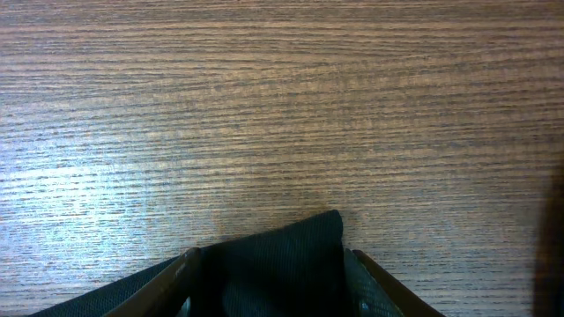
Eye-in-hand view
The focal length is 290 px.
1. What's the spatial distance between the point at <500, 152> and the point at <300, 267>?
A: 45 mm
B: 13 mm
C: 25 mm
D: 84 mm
D
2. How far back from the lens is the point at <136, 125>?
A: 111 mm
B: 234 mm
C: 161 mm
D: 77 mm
A
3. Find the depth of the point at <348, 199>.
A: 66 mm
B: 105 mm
B
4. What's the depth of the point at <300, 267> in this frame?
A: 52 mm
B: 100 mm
B
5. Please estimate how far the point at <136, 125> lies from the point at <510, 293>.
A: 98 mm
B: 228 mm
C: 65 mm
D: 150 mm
D
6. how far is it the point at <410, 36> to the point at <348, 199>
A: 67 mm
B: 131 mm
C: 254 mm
A
